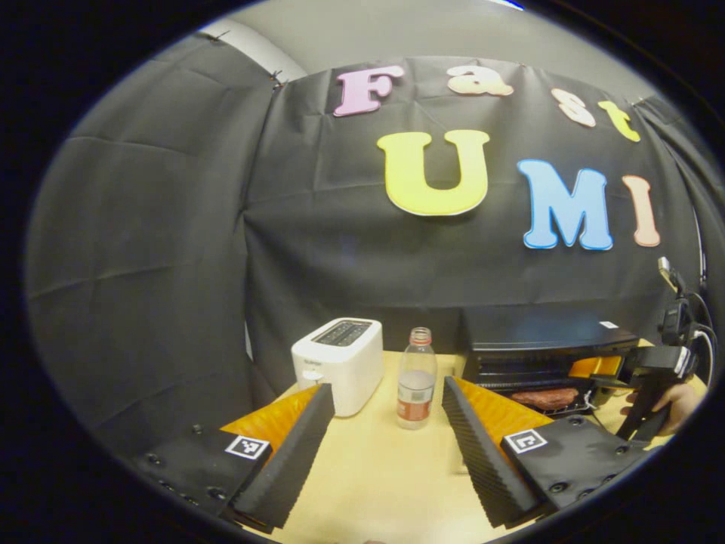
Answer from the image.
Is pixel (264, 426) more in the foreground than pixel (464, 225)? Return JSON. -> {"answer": true}
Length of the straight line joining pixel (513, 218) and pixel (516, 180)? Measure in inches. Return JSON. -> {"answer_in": 5.5}
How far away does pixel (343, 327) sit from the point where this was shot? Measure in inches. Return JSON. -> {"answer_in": 21.2}
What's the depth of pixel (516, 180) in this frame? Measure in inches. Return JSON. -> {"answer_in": 22.3}
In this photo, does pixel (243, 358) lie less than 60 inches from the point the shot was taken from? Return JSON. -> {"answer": true}
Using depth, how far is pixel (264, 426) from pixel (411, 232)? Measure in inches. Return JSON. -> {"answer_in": 25.6}
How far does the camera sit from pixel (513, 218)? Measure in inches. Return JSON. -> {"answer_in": 23.0}
